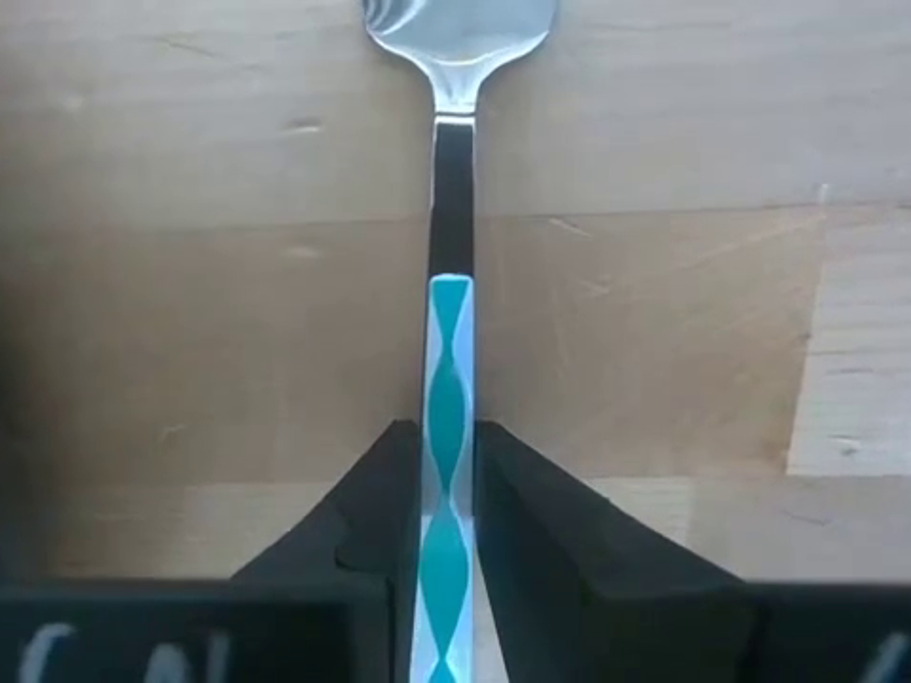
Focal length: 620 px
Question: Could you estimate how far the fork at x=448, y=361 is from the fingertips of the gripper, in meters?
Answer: 0.020 meters

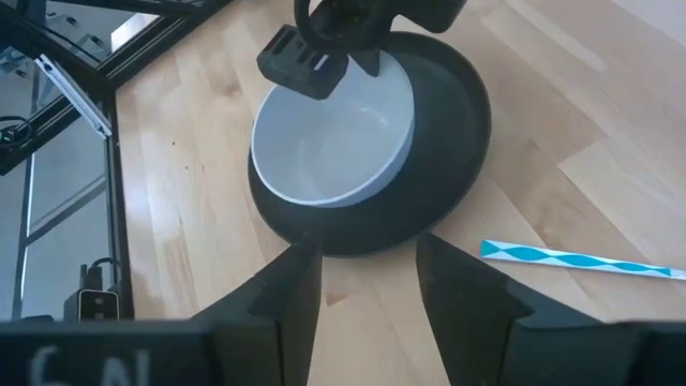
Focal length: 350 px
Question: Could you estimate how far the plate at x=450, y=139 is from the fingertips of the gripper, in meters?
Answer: 0.246 meters

